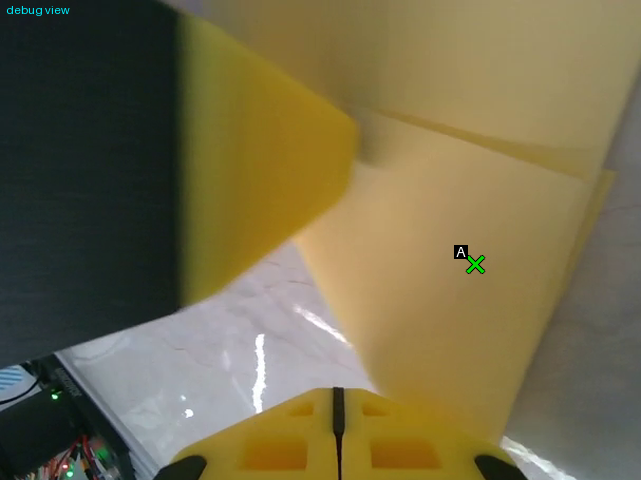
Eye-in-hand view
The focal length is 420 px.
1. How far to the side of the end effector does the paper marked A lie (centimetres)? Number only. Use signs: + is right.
+2.6
